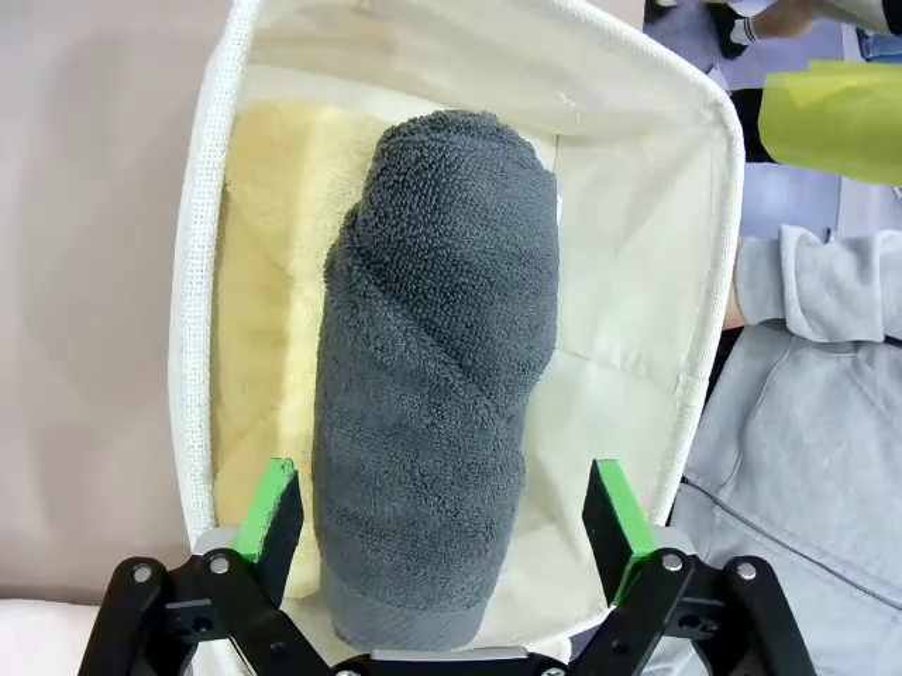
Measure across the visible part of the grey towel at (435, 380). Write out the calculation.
True size: about 7.3 cm
Endpoints: (317, 372), (533, 388)
Size in pixels = sqrt((533 - 317)^2 + (388 - 372)^2) = 217 px
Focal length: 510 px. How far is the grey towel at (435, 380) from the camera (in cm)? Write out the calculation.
Distance from the camera = focal length * true size / size in pixels = 510 * 7.3 / 217 = 17.2 cm
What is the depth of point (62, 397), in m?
0.215
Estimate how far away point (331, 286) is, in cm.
16.5
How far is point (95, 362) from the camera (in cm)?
22.1
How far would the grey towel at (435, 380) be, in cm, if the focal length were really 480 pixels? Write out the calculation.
Distance from the camera = focal length * true size / size in pixels = 480 * 7.3 / 217 = 16.1 cm
